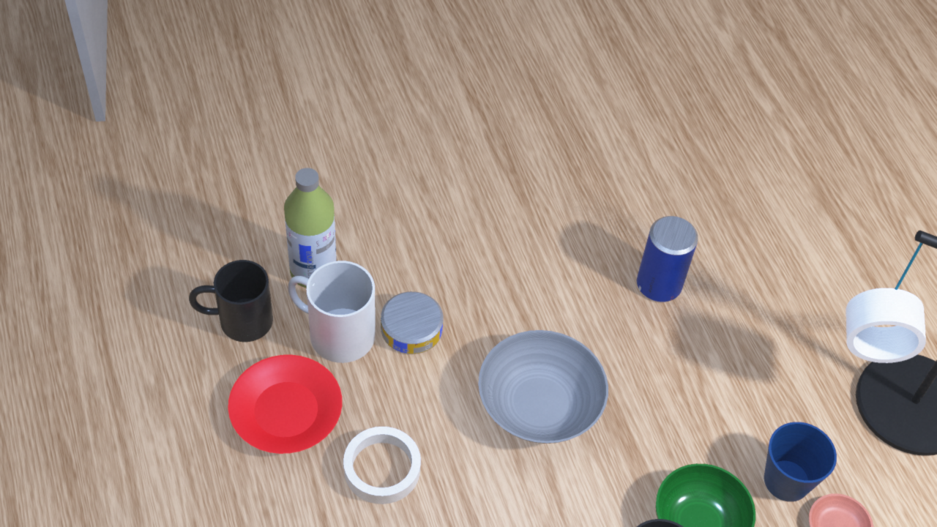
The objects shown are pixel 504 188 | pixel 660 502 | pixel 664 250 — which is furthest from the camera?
pixel 504 188

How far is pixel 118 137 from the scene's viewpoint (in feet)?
6.578

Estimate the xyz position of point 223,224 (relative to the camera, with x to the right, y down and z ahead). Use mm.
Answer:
(-353, -57, 1921)

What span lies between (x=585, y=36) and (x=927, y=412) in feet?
2.677

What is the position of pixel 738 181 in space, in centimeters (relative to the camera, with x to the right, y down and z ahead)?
(41.1, -12.4, 202.0)

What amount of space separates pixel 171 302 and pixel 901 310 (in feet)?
3.149

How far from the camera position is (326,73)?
2.105m

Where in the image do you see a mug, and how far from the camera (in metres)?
(239, 289), 1.822 metres

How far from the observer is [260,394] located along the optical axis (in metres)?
1.756

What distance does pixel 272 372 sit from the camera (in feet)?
5.799

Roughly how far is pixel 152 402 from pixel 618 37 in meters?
0.969

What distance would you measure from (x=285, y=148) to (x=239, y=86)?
0.482 ft

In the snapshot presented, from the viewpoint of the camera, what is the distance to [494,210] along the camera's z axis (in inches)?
77.27

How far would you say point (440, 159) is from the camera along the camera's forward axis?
2014 mm

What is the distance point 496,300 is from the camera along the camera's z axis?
1869 mm

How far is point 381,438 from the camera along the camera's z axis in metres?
1.719

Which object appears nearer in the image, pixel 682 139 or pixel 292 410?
pixel 292 410

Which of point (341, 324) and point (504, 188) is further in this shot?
point (504, 188)
